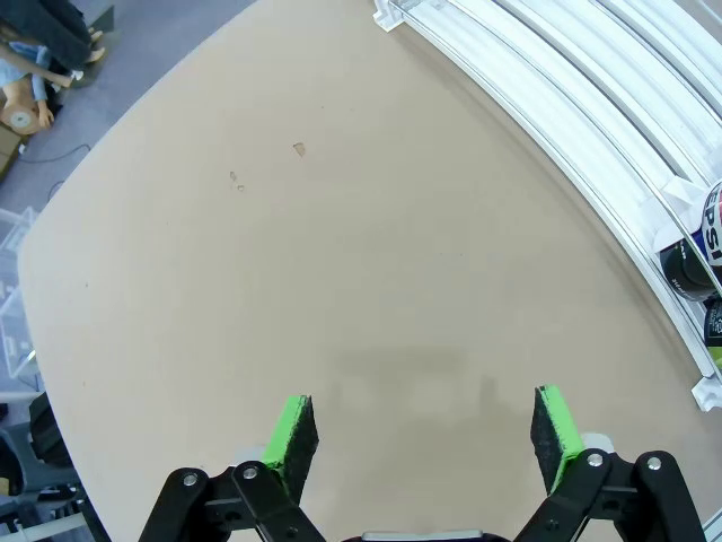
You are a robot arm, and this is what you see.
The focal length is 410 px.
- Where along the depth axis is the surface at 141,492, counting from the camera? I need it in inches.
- About 11.3in from the camera.
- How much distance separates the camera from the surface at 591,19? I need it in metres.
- Somewhere near 0.238m.
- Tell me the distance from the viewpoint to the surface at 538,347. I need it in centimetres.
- Roughly 23.0cm from the viewpoint.
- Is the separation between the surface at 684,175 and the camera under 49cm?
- Yes.
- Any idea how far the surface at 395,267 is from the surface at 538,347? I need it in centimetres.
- I'd say 10.3cm.
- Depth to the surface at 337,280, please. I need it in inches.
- Depth: 10.6in.
